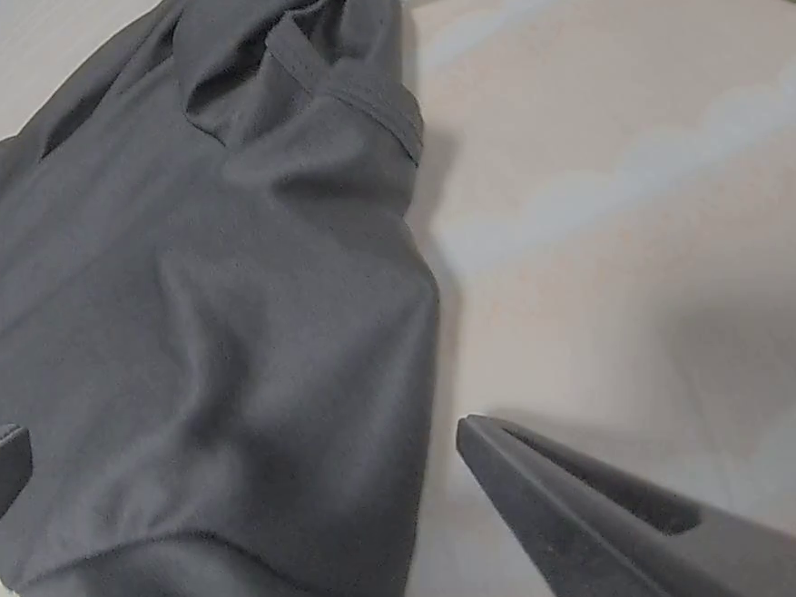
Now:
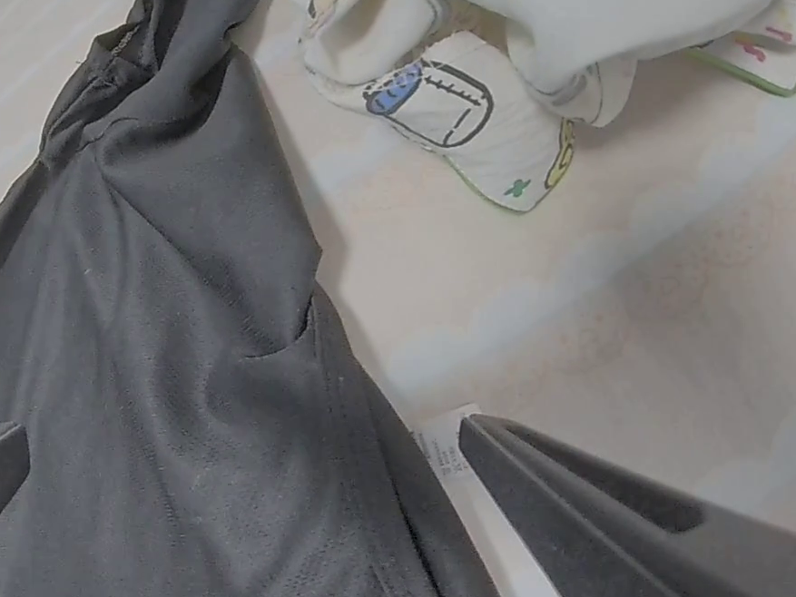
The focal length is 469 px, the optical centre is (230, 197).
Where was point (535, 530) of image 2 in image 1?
on the gripper
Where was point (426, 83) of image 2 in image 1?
out of view
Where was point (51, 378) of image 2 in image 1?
[233, 187]
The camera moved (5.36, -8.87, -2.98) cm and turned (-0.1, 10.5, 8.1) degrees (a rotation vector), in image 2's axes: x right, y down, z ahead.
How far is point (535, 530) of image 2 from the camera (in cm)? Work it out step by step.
Match in image 1: it moves with the camera, so can't triangulate
Depth by eye ≈ 6.0 cm
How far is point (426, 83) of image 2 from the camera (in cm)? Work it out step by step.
Match in image 1: out of view, so can't triangulate
Depth by eye ≈ 11.1 cm
